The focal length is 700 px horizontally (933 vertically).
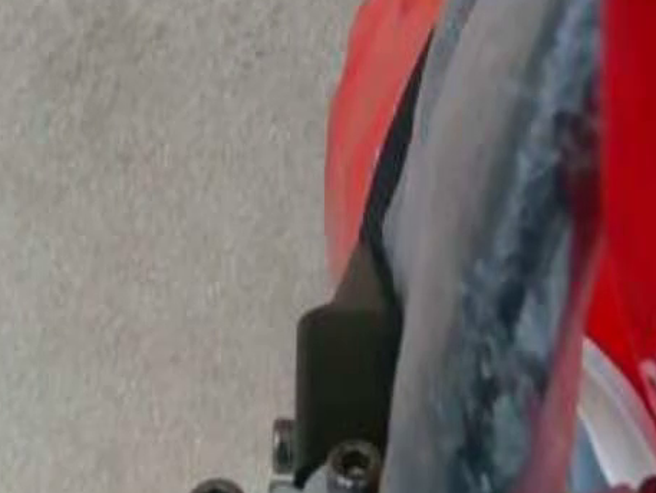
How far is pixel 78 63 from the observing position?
416 mm

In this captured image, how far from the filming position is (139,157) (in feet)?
1.37

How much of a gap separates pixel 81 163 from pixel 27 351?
87 mm

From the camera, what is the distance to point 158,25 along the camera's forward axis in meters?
0.43

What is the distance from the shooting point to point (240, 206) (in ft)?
1.39

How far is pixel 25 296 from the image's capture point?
1.295 ft

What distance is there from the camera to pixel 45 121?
409 millimetres

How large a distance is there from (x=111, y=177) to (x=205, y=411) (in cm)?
11.7

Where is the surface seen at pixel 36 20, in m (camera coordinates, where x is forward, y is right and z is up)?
(0.415, -0.172, 0.099)

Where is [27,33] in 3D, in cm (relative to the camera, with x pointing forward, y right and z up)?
(41.3, -17.7, 9.3)

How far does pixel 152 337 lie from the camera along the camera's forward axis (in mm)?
405

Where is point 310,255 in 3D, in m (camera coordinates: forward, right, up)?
(0.428, -0.011, -0.004)

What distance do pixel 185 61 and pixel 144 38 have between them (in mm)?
27

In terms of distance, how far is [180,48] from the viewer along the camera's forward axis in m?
0.43

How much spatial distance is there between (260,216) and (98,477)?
0.15 m

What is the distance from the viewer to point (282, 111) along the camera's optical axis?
43.6cm
